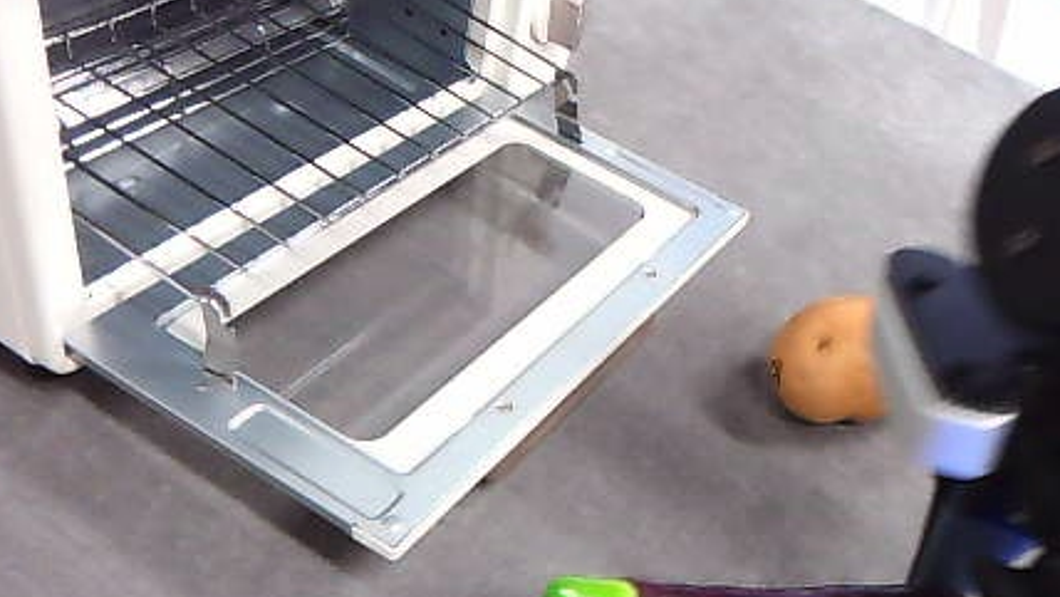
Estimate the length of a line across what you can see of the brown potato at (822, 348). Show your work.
Real size: about 6.0 cm
Opposite edges: (817, 301), (831, 421)
Size in the image = sqrt((831 - 817)^2 + (421 - 301)^2) = 121 px
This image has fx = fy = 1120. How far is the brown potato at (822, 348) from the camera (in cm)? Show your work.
Distance = focal length * real size / size in the image = 1120 * 6.0 / 121 = 55.5 cm
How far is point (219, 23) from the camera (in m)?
0.62
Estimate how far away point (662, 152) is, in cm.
69.9
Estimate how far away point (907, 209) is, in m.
0.72
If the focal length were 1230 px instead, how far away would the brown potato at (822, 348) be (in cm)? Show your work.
Distance = focal length * real size / size in the image = 1230 * 6.0 / 121 = 61.0 cm
